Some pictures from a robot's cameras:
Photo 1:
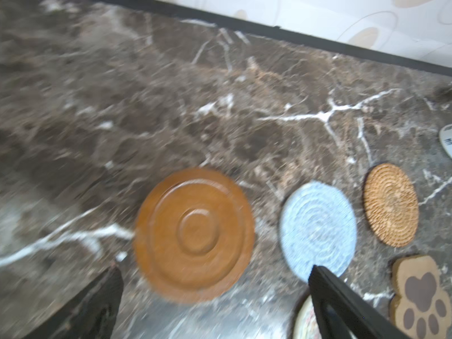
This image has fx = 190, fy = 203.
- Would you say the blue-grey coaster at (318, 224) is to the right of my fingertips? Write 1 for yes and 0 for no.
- 1
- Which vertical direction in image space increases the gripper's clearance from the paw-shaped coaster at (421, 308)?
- Up
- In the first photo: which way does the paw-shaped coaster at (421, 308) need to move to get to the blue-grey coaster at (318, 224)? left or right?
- Left
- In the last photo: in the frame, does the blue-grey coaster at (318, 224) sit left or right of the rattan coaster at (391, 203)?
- Left
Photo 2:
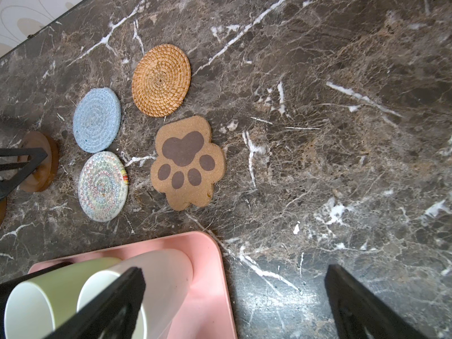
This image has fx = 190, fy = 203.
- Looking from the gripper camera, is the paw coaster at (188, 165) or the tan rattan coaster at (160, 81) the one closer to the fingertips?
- The paw coaster
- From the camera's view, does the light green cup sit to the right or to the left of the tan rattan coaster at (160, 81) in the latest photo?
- Left
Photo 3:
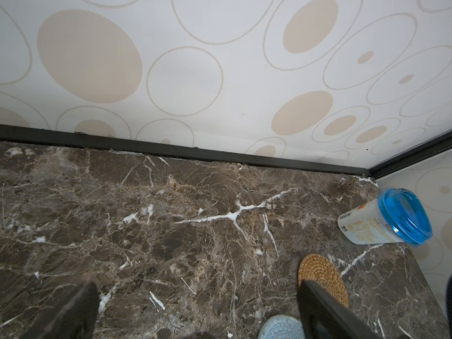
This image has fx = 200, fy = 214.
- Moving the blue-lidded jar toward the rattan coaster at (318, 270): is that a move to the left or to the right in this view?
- Left
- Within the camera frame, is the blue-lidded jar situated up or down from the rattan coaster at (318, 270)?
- Up
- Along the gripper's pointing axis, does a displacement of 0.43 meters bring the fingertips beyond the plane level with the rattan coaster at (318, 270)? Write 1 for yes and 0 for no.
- 1
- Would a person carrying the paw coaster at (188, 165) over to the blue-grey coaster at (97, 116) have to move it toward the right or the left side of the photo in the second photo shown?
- Left
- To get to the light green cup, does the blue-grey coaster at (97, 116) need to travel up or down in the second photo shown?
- Down
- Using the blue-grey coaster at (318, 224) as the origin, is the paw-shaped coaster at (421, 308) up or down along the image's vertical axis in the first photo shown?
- Down
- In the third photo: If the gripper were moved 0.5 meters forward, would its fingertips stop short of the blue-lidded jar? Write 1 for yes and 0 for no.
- 0
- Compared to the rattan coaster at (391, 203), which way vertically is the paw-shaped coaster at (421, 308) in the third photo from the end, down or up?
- Down
